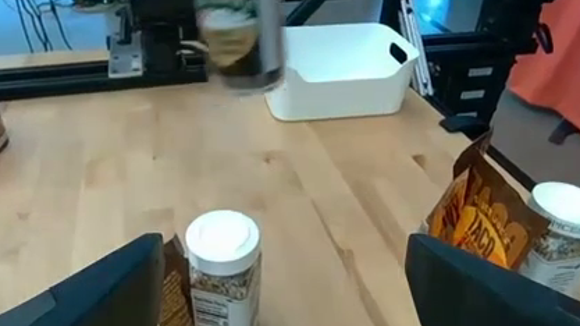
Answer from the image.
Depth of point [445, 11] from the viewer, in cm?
323.5 cm
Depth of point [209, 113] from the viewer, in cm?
60.3 cm
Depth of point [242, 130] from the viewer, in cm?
57.0 cm
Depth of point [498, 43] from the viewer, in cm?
80.1 cm
